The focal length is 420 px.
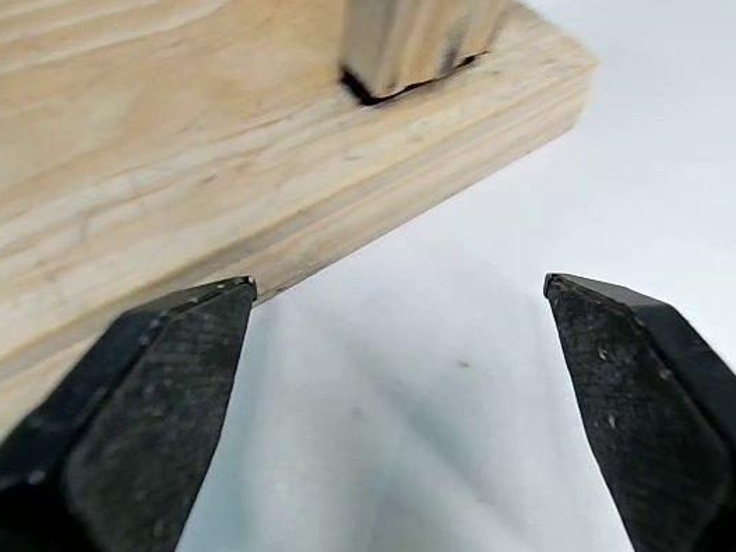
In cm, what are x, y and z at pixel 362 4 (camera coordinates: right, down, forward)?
(-0.1, -6.6, 10.3)

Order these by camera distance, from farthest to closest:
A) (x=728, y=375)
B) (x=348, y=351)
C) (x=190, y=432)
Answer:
(x=348, y=351) > (x=190, y=432) > (x=728, y=375)

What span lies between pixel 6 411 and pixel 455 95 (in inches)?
5.33

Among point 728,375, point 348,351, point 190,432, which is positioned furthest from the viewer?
point 348,351

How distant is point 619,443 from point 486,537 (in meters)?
0.036

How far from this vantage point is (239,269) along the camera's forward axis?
0.106 metres

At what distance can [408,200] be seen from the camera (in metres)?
0.125

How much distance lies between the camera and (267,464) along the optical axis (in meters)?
0.094

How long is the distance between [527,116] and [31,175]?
13.6 centimetres

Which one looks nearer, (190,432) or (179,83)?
(190,432)

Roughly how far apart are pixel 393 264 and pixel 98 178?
0.251 feet

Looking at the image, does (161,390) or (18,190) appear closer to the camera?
(161,390)

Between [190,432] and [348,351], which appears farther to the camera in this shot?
[348,351]

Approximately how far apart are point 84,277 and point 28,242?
17 millimetres

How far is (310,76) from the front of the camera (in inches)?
5.00

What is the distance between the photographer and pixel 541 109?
0.132 m

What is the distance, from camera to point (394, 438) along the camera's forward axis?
0.097m

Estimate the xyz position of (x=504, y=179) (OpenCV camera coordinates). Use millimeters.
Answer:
(44, -31, 135)

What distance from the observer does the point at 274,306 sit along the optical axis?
0.113 metres

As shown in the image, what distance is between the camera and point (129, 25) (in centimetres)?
13.9

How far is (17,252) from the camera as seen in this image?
9.8 centimetres

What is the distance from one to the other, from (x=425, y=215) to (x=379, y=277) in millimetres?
26

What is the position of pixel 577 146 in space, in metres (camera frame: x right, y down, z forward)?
(0.071, -0.044, 0.140)
